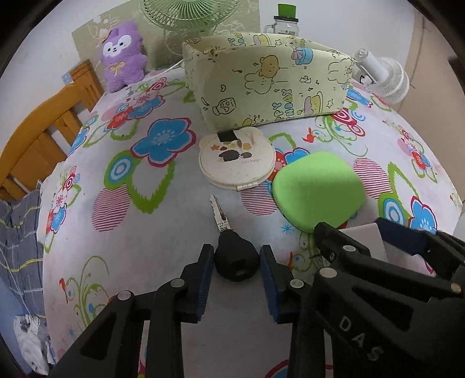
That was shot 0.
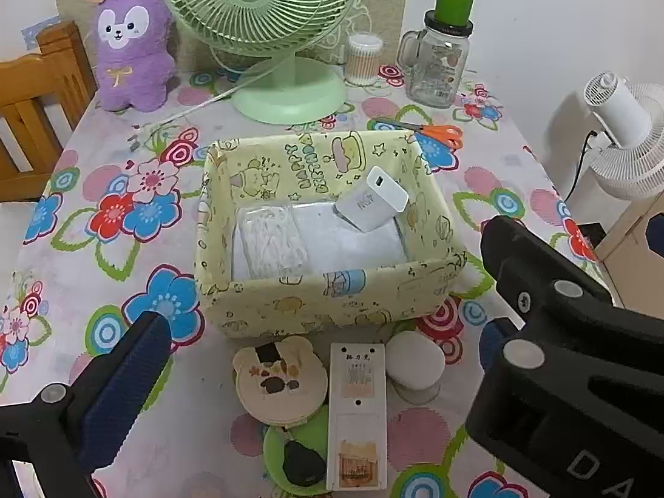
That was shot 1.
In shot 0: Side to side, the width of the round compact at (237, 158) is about 2.8 inches.
